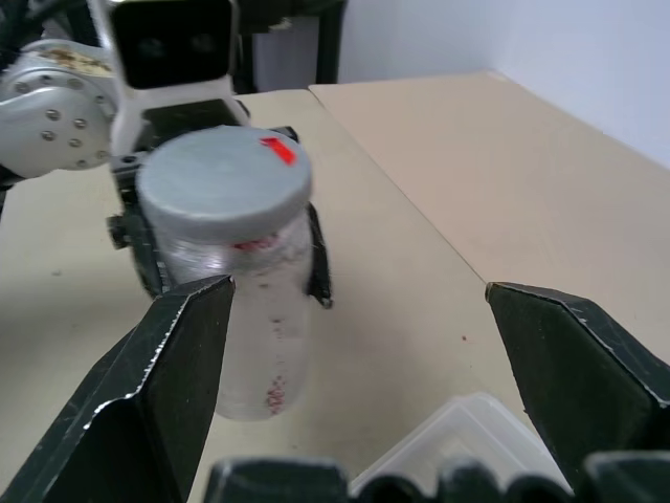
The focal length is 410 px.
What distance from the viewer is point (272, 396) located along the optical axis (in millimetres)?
159

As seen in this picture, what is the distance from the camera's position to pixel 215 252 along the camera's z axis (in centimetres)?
10.7

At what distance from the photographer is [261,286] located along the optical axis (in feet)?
0.389

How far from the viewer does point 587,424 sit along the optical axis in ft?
0.226

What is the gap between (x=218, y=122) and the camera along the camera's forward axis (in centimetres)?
16.6

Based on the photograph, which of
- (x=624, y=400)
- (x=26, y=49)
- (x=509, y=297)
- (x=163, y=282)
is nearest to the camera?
(x=624, y=400)

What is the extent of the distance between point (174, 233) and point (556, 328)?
0.088 metres

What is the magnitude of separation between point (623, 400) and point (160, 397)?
2.74 inches

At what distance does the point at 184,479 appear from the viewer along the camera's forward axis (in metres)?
0.070

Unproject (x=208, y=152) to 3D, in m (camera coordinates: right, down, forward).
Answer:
(-0.034, -0.028, 0.119)

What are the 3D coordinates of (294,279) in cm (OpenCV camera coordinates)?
(-1.0, 0.9, 12.4)

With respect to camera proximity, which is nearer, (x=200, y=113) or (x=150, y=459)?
(x=150, y=459)

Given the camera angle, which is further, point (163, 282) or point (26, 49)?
point (26, 49)

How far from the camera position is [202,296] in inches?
3.28

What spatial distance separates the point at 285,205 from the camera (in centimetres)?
10.5

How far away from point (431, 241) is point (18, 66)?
34.6 centimetres

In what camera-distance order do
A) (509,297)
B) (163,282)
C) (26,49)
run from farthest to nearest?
(26,49)
(163,282)
(509,297)

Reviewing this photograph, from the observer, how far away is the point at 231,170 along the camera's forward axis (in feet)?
0.369

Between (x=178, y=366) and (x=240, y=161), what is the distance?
0.065 m

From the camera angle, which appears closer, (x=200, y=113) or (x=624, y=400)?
(x=624, y=400)

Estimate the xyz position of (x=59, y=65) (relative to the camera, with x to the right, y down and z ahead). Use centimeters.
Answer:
(-13.2, -9.1, 20.1)

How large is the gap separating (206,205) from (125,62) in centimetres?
7.9

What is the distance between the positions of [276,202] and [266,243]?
0.012 meters
